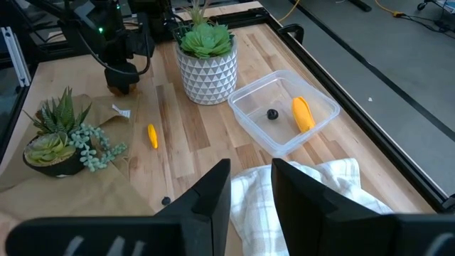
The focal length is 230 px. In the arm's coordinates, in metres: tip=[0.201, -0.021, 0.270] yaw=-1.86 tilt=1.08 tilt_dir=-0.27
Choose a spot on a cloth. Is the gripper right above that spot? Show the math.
Cloth: pixel (337, 173)
Where the gripper would land: below the image
Gap right in the image ~ 0.163 m
Gap up in the image ~ 0.143 m
Image right, in the arm's axes = (cos(yaw), sin(yaw)) = (cos(-1.86), sin(-1.86)) = (-0.285, -0.958)
Image up, in the arm's axes = (-sin(yaw), cos(yaw)) = (0.958, -0.285)
Move = gap right * image right + gap up * image up = 0.163 * (-0.285, -0.958) + 0.143 * (0.958, -0.285) = (0.091, -0.197) m
Goal = tip + move = (0.201, -0.021) + (0.091, -0.197) = (0.292, -0.218) m
Length of the move = sqrt(0.091**2 + (-0.197)**2) = 0.217 m
Lined up (within 0.02 m)? 0.217 >= 0.02, so no
